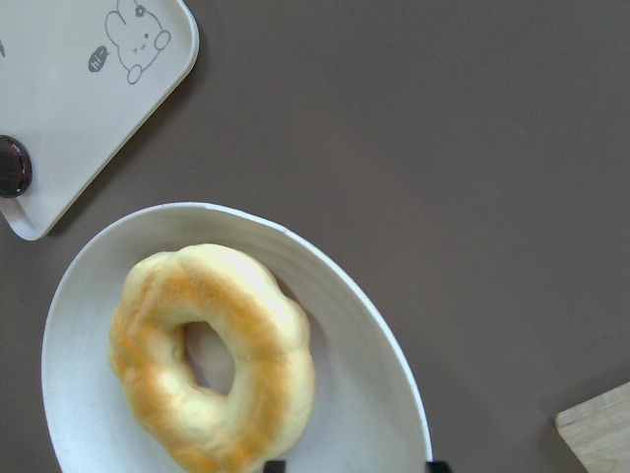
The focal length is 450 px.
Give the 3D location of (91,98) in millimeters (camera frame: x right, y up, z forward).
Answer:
(-209, 127, 423)

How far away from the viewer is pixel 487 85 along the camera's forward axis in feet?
0.95

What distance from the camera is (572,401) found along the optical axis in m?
0.30

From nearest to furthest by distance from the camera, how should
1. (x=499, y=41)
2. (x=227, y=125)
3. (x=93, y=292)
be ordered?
(x=93, y=292) < (x=499, y=41) < (x=227, y=125)

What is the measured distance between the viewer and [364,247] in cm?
34.3

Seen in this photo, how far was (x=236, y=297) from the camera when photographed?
0.17 m

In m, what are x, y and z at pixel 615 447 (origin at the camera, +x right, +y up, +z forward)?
(0.191, -0.136, 0.288)

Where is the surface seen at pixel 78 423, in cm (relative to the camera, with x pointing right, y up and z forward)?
(-12.7, -10.0, 24.1)

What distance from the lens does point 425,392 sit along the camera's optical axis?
1.132 feet

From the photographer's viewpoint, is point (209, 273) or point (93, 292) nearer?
point (209, 273)

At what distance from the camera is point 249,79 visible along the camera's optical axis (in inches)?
14.04

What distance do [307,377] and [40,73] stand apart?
43.2 cm

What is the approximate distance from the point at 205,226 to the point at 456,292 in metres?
0.20

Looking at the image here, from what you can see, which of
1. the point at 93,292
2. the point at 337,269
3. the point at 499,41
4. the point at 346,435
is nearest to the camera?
the point at 337,269

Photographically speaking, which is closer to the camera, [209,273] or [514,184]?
[209,273]

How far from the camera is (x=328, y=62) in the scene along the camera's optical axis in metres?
0.33

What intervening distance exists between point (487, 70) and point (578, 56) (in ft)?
0.17

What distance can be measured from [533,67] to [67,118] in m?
0.41

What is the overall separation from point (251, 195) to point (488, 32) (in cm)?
20.8

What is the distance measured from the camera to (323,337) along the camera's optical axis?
0.19 m

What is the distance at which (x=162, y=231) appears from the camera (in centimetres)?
19.7

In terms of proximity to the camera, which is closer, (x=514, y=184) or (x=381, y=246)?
(x=514, y=184)

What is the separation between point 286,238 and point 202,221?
0.04m
